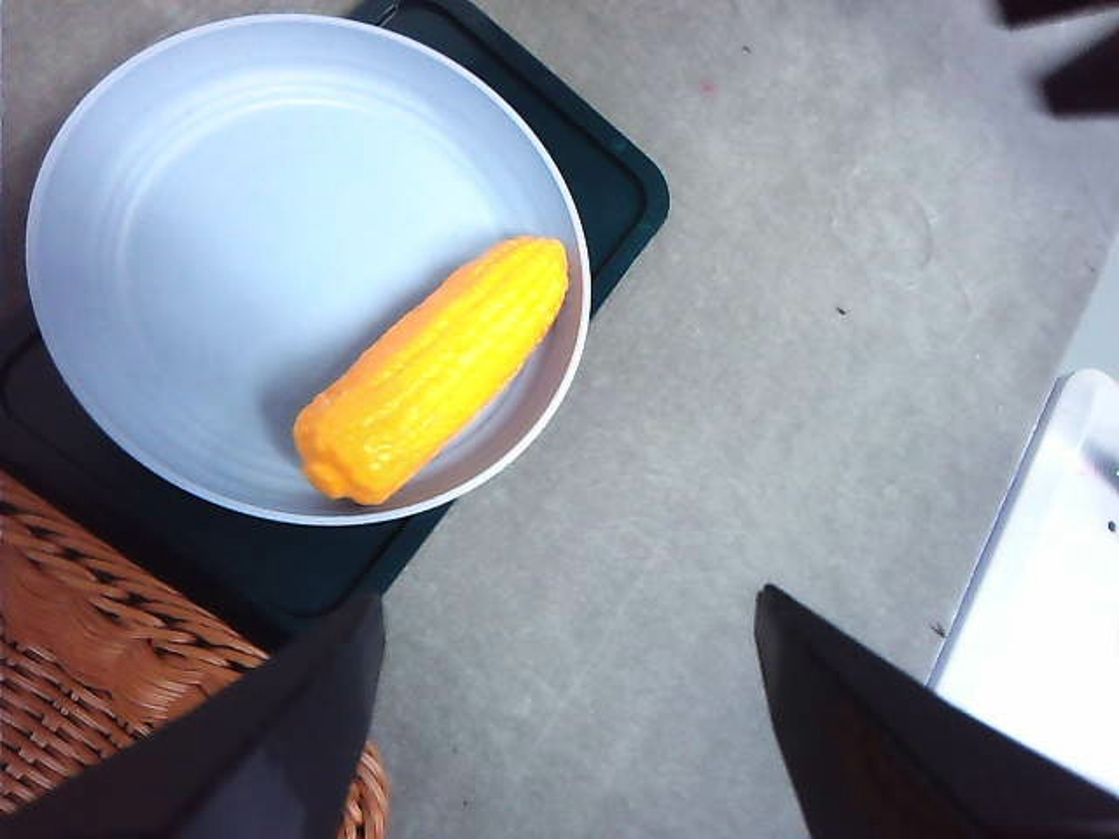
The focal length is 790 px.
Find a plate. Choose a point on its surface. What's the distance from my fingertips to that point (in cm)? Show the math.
Where the fingertips would meet: pixel (579, 611), depth ≈ 12.3 cm
Plate: pixel (273, 179), depth ≈ 32.5 cm
Ahead = object depth - fingertip depth = 32.5 - 12.3 = 20.2 cm
Right of the fingertips ≈ -12.3 cm
Down from the fingertips ≈ -12.8 cm
Straight-line distance = √(ahead² + right² + down²) = √(20.2² + (-12.3)² + (-12.8)²) = 26.9 cm
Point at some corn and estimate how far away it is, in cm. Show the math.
Pixel: (448, 357)
Opposite edges: (314, 483), (563, 250)
Apparent size = √((563 - 314)² + (483 - 250)²) = 341 px
True size ≈ 13.2 cm
Depth = focal length · true size / apparent size = 790 · 13.2 / 341 = 30.6 cm
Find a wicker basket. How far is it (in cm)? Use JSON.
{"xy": [111, 654], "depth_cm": 23.9}
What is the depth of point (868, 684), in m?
0.09
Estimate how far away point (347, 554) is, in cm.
30.3
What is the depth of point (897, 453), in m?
0.40
